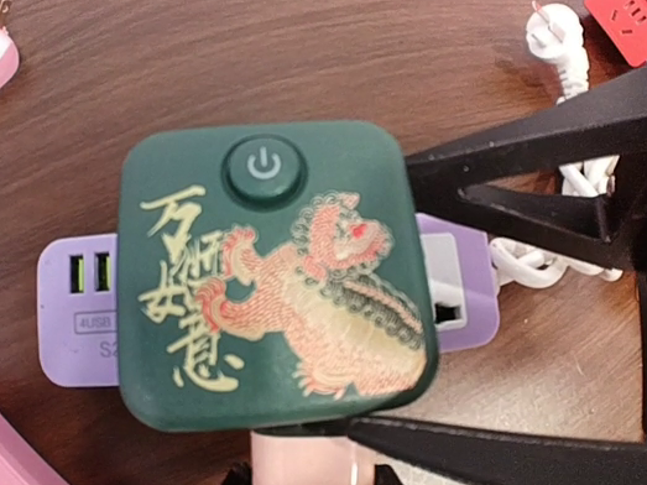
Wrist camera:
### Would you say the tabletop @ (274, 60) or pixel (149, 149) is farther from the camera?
The tabletop @ (274, 60)

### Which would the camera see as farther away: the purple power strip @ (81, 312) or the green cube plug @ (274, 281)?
The purple power strip

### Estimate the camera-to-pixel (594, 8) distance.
Approximately 0.214 m

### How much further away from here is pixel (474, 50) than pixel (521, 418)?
Approximately 0.043 m

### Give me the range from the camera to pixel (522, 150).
Approximately 0.078 m

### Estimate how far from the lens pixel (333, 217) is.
Approximately 0.071 m

